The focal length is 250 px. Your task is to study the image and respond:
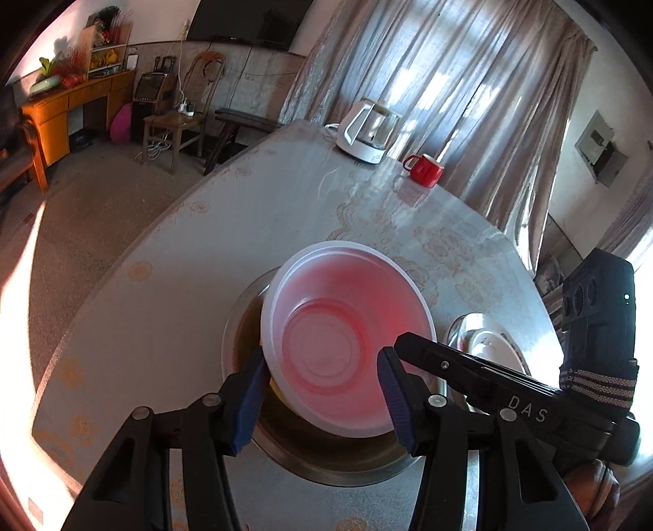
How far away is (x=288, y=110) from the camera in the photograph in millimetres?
1522

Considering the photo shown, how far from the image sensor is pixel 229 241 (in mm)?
262

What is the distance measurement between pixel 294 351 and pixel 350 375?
4.3 cm

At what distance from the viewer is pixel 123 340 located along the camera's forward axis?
15.2 cm

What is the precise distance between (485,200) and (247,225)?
6.129ft

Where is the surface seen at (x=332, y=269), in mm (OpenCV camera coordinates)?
(6, -11, 170)

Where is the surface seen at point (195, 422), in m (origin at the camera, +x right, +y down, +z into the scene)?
(-0.041, 0.043, 0.063)

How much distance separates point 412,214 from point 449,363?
1.448ft

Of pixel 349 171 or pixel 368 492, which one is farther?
pixel 349 171

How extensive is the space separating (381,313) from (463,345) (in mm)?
140

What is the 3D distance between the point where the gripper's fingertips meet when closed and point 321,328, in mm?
47

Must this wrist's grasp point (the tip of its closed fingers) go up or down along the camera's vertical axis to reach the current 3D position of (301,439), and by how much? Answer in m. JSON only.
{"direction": "down", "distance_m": 0.055}

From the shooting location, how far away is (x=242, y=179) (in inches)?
13.65

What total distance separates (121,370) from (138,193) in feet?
5.559

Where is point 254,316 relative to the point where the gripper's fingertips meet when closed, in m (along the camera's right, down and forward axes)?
(-0.046, -0.014, 0.030)

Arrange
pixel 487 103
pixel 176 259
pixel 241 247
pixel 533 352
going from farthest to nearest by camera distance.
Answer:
1. pixel 487 103
2. pixel 533 352
3. pixel 241 247
4. pixel 176 259

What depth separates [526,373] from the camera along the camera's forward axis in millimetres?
268

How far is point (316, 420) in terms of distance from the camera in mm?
102

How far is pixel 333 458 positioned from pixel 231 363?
8.2cm

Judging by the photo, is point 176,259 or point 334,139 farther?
point 334,139

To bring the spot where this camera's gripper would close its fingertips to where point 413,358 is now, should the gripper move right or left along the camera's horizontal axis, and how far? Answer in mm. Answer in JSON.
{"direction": "right", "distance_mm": 56}

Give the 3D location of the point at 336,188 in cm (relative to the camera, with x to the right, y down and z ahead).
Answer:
(2.3, -17.8, 43.9)

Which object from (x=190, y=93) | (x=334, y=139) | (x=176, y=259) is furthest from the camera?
(x=190, y=93)

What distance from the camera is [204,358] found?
0.177 meters

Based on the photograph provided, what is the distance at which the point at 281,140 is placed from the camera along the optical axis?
50.9 cm

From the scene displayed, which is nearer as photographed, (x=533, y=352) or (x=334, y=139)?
(x=533, y=352)

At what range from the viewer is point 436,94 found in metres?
1.228
